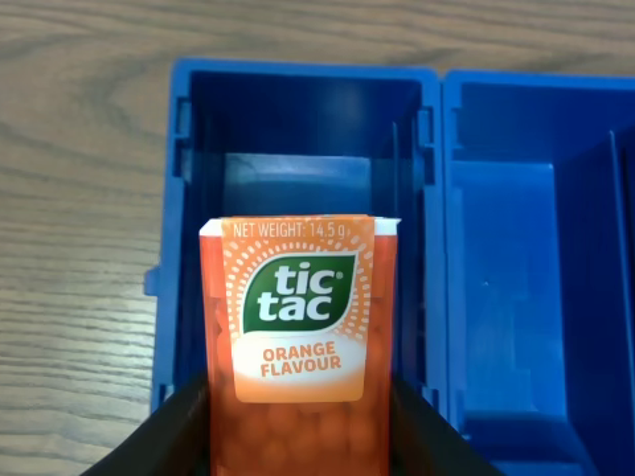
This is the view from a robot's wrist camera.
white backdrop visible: no
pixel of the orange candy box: (300, 304)
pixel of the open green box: not found
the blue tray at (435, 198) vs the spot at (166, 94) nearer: the blue tray at (435, 198)
